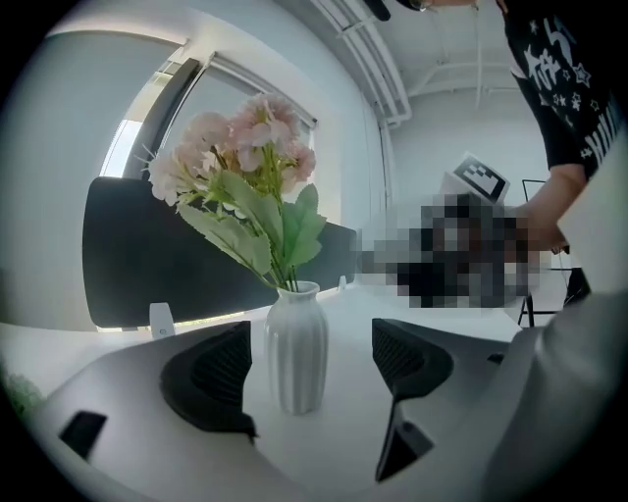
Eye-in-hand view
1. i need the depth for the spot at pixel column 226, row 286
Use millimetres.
Approximately 253 millimetres.
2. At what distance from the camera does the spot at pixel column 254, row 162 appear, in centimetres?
It's about 9.9 centimetres away.
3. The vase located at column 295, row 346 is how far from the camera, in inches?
4.0 inches from the camera.
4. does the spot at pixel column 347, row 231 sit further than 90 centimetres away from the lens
no
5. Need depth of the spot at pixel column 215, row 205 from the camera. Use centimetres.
23.1 centimetres.
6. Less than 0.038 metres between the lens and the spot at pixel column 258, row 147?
no
